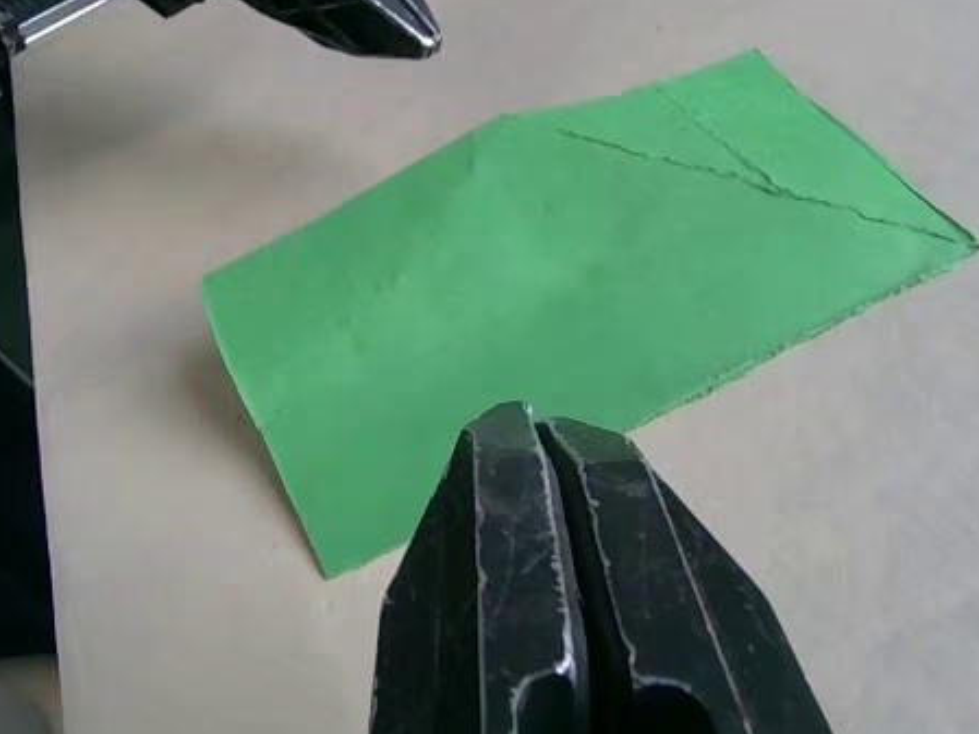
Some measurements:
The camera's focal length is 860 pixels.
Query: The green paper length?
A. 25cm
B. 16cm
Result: B. 16cm
